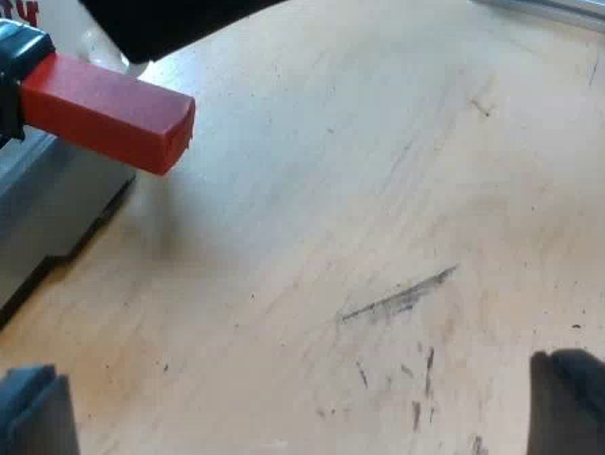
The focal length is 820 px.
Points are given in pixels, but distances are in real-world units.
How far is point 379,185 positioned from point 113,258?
5.77 inches

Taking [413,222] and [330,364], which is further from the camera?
[413,222]

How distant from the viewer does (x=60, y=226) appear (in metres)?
0.360

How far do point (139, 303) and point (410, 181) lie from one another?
0.163 m

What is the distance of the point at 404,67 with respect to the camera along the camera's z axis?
1.708 feet

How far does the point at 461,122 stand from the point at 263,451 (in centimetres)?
24.3

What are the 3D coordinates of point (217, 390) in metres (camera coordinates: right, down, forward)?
(-0.036, 0.069, 0.346)

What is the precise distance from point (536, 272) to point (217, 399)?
0.172 metres

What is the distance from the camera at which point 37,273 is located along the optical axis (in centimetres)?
38.0

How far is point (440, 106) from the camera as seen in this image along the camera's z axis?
496mm

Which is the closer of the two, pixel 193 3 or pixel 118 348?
pixel 193 3

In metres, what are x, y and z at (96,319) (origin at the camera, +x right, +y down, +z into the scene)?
(-0.092, 0.041, 0.365)

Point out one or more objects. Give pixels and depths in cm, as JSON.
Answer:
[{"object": "wooden table", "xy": [380, 230], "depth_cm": 42.0}]

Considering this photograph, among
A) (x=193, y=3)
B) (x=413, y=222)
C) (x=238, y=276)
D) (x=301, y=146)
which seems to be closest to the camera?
(x=193, y=3)

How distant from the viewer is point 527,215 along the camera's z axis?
0.437 metres

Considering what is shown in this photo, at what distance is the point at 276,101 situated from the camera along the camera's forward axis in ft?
1.594

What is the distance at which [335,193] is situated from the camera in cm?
43.6

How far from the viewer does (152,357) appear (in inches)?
13.95
